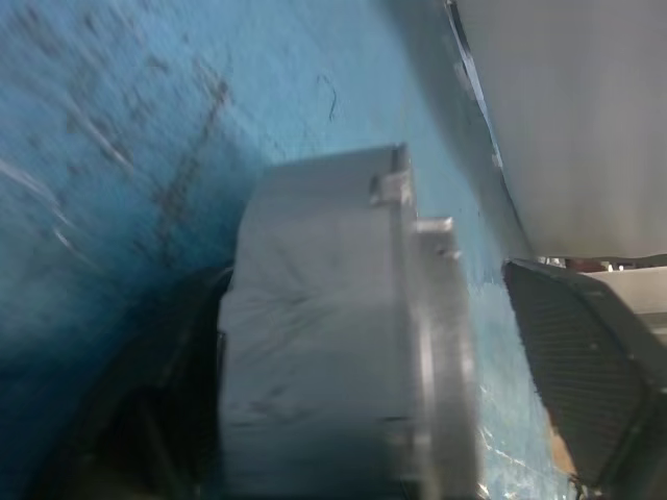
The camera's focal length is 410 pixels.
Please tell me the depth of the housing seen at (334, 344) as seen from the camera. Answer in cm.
6.1

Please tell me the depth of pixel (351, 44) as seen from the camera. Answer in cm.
18.7

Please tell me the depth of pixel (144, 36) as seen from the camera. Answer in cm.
9.1

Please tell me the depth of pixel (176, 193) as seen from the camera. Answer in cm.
9.3

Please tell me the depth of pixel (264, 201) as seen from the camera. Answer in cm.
7.8

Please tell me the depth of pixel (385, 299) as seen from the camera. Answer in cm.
6.2

